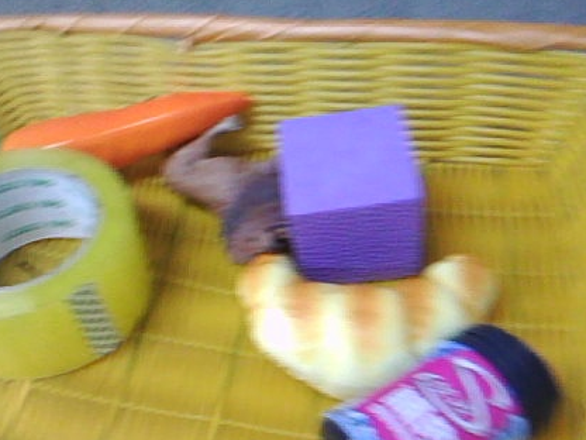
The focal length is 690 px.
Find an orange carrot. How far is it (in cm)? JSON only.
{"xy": [126, 134], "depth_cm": 38.1}
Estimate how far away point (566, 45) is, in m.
0.34
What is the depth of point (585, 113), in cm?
34.7
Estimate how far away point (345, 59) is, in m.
0.37
